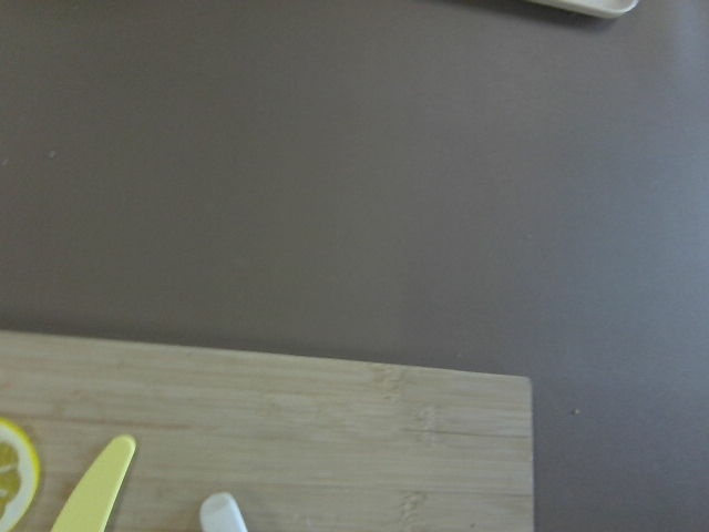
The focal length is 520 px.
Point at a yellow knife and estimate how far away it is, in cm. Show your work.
Location: (86, 509)
Edge pixels: (82, 479), (116, 497)
Apparent span = √((116 − 82)² + (497 − 479)²) = 38 px
Physical span ≈ 1.7 cm
Depth = focal length × physical span / apparent span = 520 × 1.7 / 38 = 23.3 cm
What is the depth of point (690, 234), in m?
0.363
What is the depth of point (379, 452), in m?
0.266
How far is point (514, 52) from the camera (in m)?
0.361
